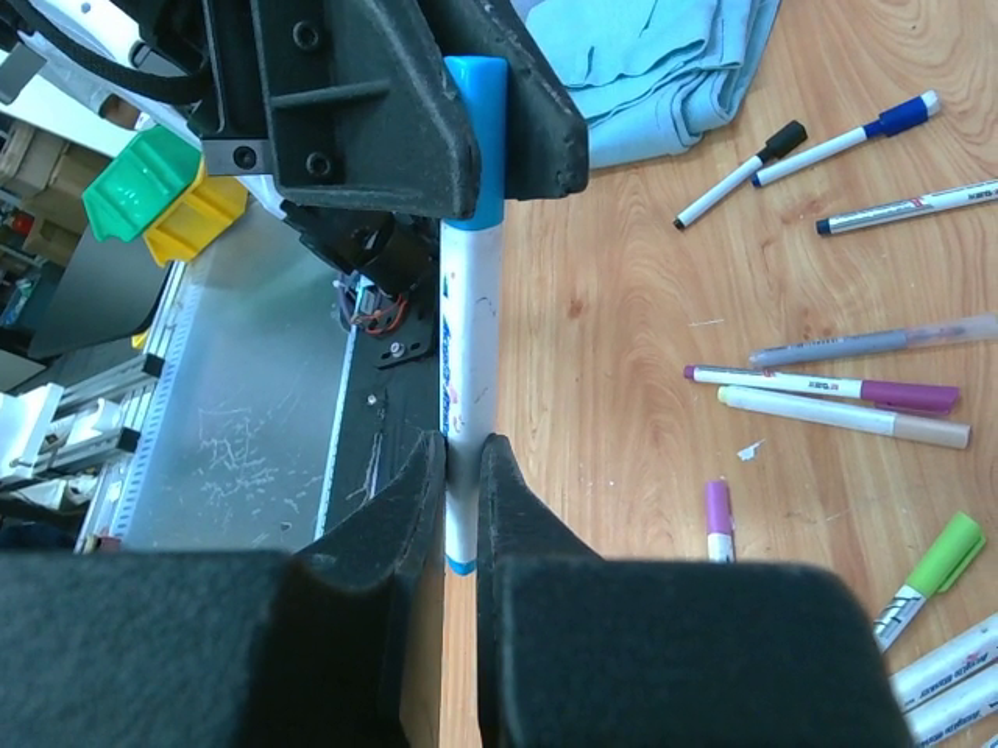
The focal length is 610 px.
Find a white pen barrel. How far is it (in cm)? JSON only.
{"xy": [850, 139], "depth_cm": 38.8}
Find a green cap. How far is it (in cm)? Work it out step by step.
Pixel: (958, 544)
Edge pixels: (920, 592), (975, 522)
Apparent size = sqrt((975 - 920)**2 + (592 - 522)**2) = 89 px
Real size ~ 4.0 cm
Depth = focal length * real size / apparent size = 610 * 4.0 / 89 = 27.4 cm
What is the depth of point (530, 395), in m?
0.461
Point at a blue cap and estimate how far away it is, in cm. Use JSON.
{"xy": [479, 77], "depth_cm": 10.4}
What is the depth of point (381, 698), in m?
0.066
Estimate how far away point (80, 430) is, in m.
0.883
